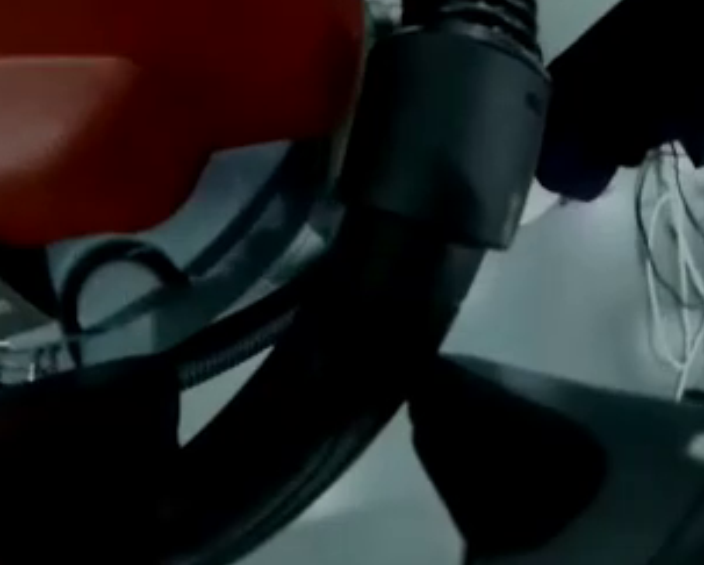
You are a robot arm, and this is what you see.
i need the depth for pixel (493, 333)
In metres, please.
Close to 0.501 metres.
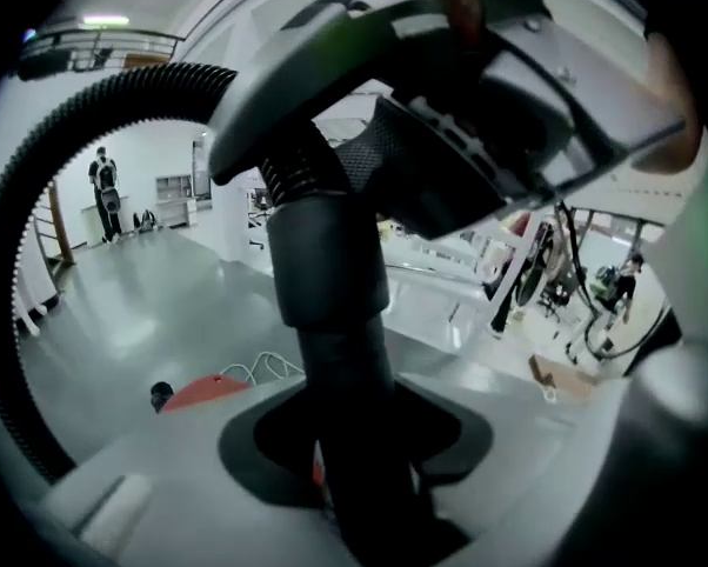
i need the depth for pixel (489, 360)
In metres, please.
Close to 1.354 metres.
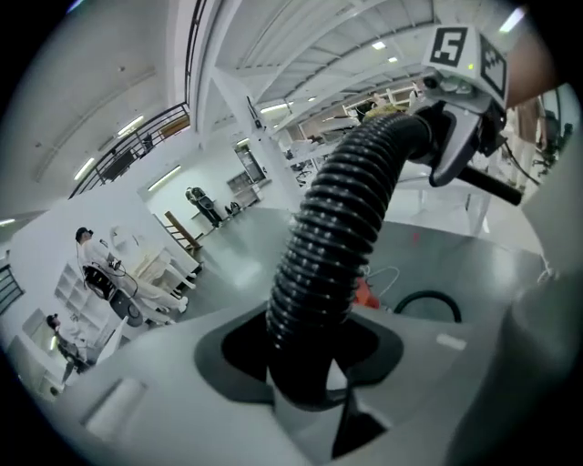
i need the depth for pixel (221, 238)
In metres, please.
Close to 2.911 metres.
